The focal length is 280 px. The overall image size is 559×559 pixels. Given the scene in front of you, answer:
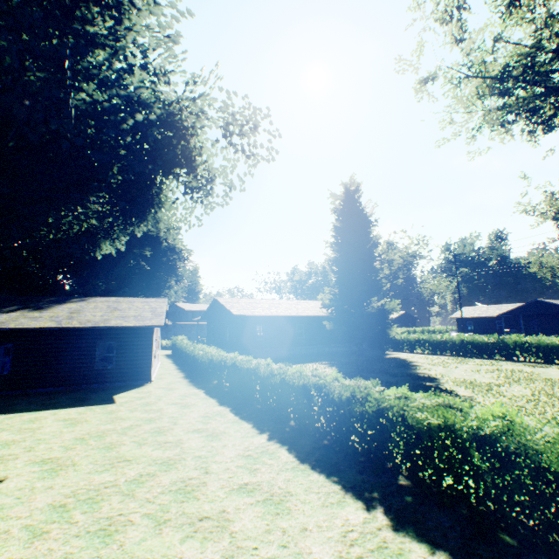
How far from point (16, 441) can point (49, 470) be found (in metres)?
3.17

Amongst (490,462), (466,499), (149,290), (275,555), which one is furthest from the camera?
(149,290)

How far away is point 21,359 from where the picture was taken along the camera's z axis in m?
15.5

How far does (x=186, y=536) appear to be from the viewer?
4.63 metres

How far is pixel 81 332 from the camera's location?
54.7ft

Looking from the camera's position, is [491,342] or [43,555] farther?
[491,342]

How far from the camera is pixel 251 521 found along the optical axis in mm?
4953

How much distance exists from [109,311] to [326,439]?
16.5 metres

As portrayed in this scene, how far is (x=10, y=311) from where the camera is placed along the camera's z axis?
16812 mm

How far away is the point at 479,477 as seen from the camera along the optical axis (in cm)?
494

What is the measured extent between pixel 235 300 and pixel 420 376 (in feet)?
67.2

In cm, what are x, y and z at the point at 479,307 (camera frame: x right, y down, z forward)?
(4108, 584, 5753)

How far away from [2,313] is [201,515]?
739 inches

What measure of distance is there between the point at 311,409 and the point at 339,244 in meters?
23.8

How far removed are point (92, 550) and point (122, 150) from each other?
1515 centimetres

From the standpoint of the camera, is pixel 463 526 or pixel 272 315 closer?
pixel 463 526

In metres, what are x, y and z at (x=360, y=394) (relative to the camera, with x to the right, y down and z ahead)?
(2.19, 3.11, 7.56)

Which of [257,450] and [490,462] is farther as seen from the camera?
[257,450]

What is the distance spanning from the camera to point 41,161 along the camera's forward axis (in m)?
12.3

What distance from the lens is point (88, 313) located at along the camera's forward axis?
58.6 ft

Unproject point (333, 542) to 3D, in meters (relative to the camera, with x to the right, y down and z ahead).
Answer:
(0.85, 4.18, 4.44)

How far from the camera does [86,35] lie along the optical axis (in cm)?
794

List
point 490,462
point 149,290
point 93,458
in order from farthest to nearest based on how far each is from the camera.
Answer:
point 149,290 > point 93,458 > point 490,462
